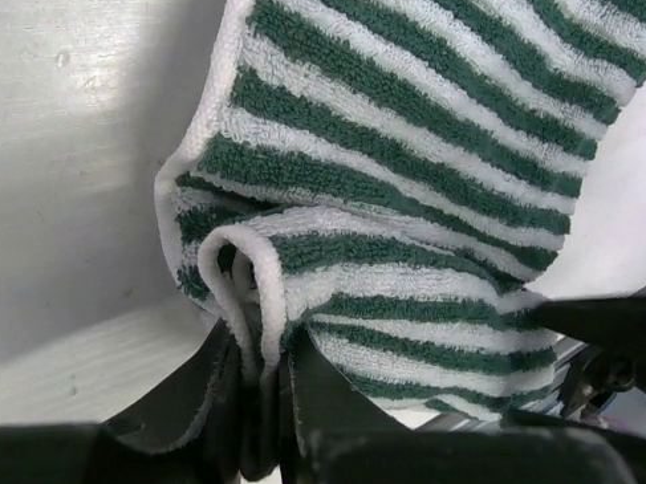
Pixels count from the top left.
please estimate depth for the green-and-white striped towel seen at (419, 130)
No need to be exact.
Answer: 16 centimetres.
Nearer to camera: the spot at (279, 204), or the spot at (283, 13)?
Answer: The spot at (283, 13).
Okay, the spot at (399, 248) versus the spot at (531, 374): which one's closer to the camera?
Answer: The spot at (399, 248).
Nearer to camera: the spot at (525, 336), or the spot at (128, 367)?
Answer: The spot at (128, 367).
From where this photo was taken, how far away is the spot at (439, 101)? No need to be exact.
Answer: 16 centimetres.
